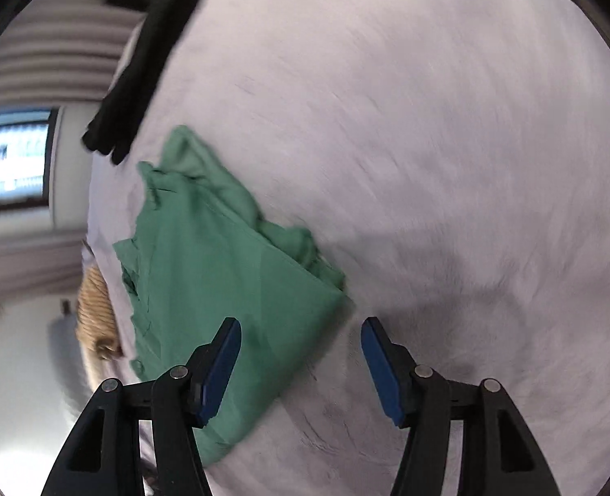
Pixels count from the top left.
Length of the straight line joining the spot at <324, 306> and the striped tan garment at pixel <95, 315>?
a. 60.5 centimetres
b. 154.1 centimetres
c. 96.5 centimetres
c
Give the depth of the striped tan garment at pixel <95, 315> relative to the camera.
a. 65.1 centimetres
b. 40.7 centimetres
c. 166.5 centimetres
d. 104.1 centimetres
a
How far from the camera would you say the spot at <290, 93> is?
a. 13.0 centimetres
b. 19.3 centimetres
a
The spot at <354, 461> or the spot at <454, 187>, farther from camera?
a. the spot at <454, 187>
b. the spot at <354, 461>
b
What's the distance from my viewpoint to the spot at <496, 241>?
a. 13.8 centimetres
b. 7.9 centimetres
b
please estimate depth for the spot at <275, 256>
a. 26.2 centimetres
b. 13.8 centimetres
b
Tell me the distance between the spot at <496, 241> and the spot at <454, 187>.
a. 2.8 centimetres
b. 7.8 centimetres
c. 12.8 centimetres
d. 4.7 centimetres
a
